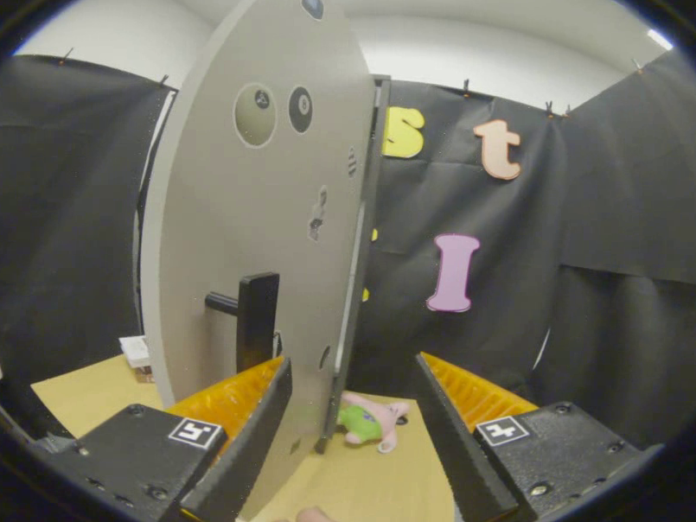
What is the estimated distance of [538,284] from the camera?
2.929ft

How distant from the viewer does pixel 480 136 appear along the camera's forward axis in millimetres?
904

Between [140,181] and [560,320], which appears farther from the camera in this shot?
[140,181]

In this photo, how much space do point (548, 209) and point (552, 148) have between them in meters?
0.31

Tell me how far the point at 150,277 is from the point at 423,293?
94.2 centimetres

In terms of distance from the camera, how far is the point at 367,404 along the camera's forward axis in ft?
2.21

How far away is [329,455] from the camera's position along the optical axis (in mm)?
539

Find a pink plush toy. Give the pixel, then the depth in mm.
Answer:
(372, 423), 608 mm

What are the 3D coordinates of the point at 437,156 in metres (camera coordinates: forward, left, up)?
(0.947, -0.331, 0.440)

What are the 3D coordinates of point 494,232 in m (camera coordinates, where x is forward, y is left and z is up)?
(0.920, -0.525, 0.114)

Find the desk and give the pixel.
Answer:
(370,480)

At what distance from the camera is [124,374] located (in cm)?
64.3

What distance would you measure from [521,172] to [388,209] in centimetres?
55.4

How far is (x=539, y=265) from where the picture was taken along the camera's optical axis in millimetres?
889

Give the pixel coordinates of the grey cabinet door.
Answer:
(266, 221)

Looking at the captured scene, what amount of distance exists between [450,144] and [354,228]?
76.3cm

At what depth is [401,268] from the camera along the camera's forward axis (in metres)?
0.99

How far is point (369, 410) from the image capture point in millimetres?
644
